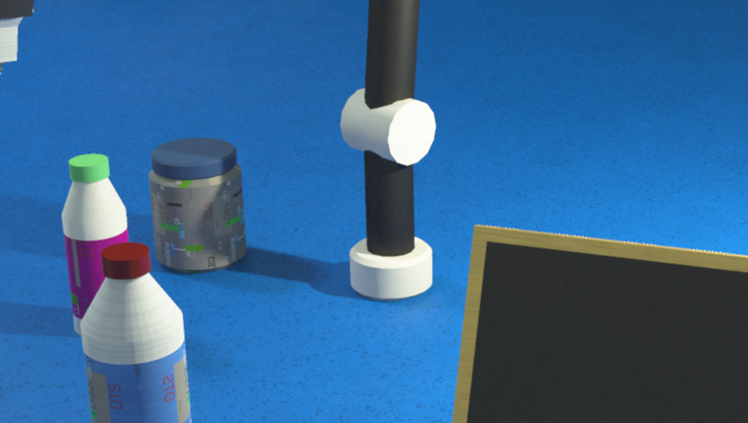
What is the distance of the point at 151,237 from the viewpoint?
1.340 m

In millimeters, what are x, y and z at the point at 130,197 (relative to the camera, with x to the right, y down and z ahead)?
(-243, -14, 1440)

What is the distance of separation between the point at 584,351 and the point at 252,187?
68.4 centimetres

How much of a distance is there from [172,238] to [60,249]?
134mm

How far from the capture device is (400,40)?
1.132 meters

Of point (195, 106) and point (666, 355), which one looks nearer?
point (666, 355)

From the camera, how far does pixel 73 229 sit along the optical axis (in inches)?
43.85

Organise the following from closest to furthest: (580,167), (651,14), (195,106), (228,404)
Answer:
(228,404) < (580,167) < (195,106) < (651,14)

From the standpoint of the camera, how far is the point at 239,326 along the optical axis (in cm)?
115.8

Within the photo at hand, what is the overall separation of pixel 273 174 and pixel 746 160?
1.604 ft

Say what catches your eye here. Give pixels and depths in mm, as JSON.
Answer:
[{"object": "bottle", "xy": [134, 345], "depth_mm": 893}]

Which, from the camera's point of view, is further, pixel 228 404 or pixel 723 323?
pixel 228 404

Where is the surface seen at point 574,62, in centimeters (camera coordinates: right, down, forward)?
(25.9, -19.3, 186.5)

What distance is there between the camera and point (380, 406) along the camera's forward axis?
1029 mm

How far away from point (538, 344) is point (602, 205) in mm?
567

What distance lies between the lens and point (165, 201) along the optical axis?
1236 millimetres

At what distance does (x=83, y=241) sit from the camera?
1.114 metres

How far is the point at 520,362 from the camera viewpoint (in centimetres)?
84.1
